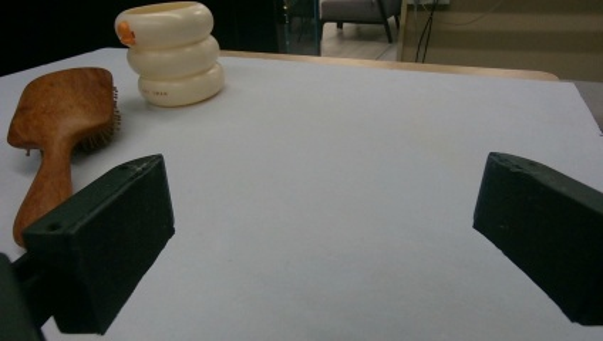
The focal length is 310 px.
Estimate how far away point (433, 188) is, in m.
0.21
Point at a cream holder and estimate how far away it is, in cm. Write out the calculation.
Location: (164, 30)
Edge pixels: (128, 62), (217, 44)
Span in the image = sqrt((217 - 128)^2 + (62 - 44)^2) = 91 px
Actual span ≈ 9.8 cm
Distance from the camera = focal length * actual span / span in the image = 310 * 9.8 / 91 = 33.4 cm
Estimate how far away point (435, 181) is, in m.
0.22
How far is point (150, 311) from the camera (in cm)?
15.3
